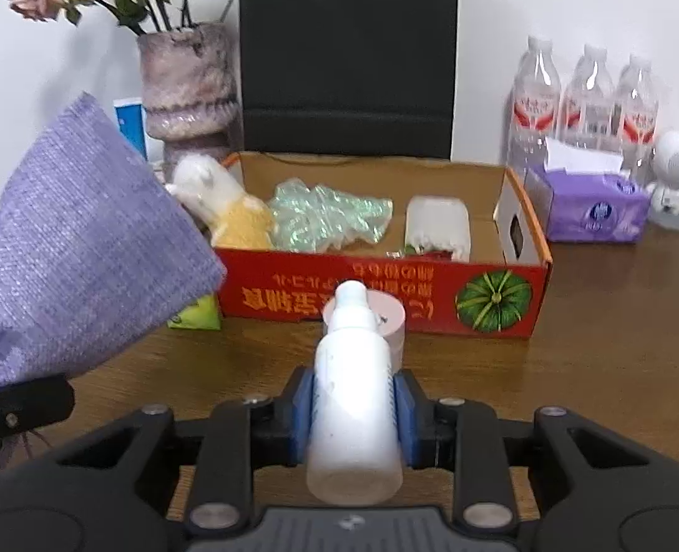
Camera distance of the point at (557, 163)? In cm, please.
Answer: 50.2 cm.
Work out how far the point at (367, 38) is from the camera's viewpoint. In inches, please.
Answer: 18.3 in.
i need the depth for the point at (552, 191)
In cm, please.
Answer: 46.8 cm.
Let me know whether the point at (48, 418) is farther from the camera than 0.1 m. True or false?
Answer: True.
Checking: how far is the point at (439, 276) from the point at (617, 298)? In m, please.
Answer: 0.213 m.
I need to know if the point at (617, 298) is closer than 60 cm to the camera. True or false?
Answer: True.
